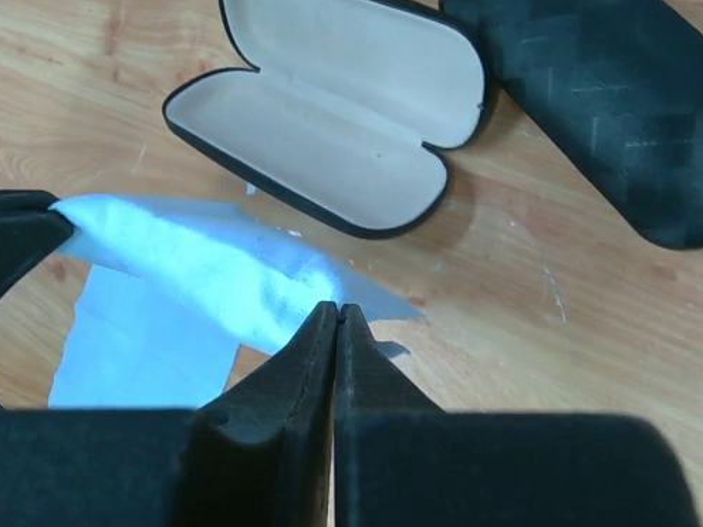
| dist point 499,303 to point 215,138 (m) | 0.158 |
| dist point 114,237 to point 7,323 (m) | 0.293 |
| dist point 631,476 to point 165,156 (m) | 0.353 |
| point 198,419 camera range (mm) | 36 |
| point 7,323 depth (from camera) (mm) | 416 |
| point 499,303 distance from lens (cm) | 24.8 |
